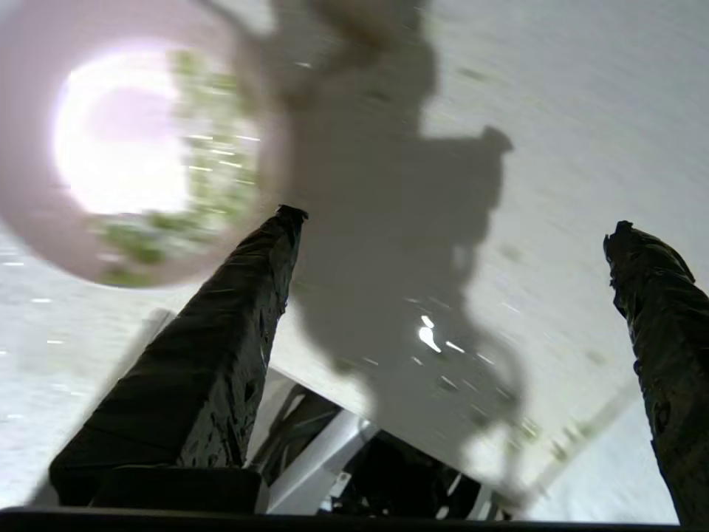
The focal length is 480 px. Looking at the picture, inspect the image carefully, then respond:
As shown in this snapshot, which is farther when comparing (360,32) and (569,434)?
(569,434)

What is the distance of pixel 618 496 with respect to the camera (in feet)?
1.096

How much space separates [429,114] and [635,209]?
15.1cm

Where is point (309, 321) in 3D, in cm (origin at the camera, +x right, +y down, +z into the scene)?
(-2.5, 3.2, 28.2)

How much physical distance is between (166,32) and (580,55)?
0.733 feet

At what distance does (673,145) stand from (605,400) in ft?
0.581

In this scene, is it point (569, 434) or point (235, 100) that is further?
point (569, 434)

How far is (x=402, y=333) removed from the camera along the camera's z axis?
29.1 cm

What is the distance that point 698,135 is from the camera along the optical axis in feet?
0.955

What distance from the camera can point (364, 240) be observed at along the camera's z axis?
0.903 feet

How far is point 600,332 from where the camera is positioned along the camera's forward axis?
0.309m

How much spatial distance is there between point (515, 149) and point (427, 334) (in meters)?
0.123

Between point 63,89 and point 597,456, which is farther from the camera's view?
point 597,456

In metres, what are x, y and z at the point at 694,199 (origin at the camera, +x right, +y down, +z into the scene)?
(0.228, -0.045, 0.300)

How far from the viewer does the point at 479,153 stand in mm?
274

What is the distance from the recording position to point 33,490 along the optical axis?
279 mm

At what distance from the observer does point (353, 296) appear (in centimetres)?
28.2

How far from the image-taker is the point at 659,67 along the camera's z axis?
279 millimetres

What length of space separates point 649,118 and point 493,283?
14.3cm

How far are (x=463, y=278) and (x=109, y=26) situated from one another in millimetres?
220

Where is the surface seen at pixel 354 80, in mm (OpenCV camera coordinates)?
(0, -98, 256)
